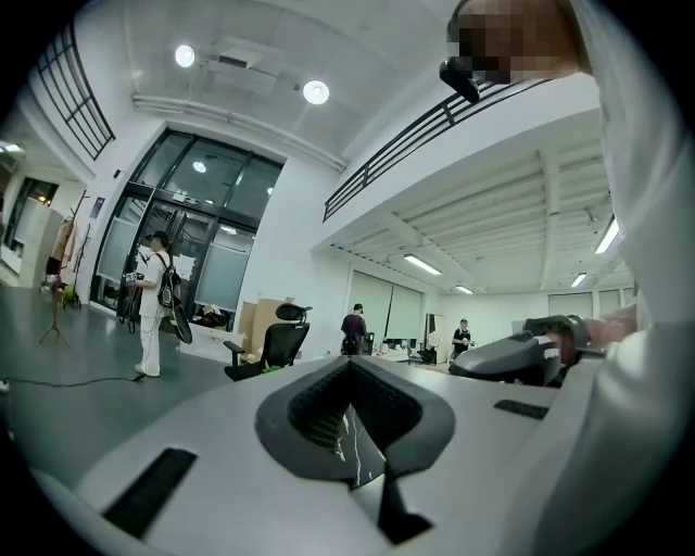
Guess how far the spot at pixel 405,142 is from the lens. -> around 187.4 cm
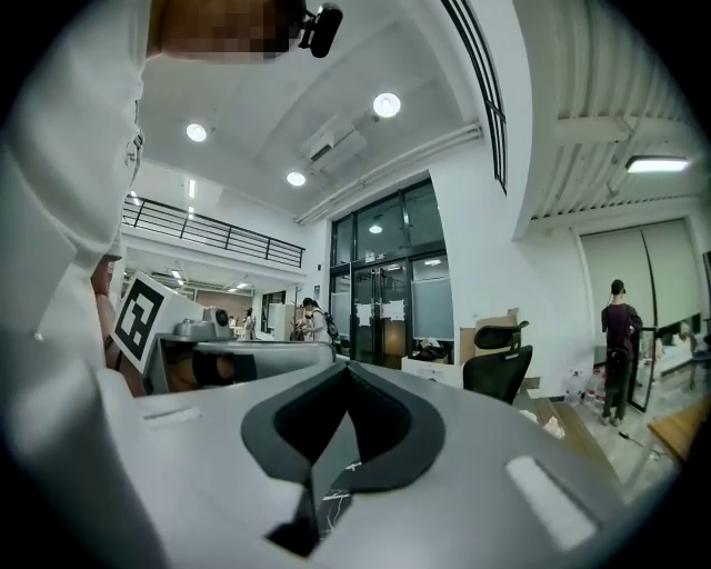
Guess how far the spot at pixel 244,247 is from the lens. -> around 451.8 cm
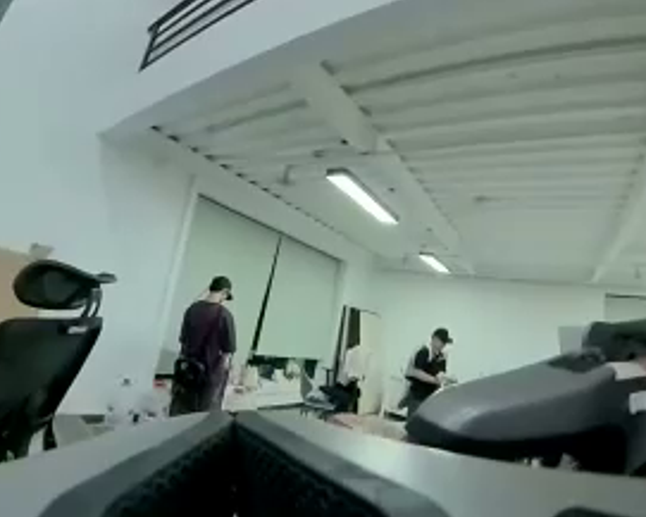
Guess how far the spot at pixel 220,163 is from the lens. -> around 380.0 cm
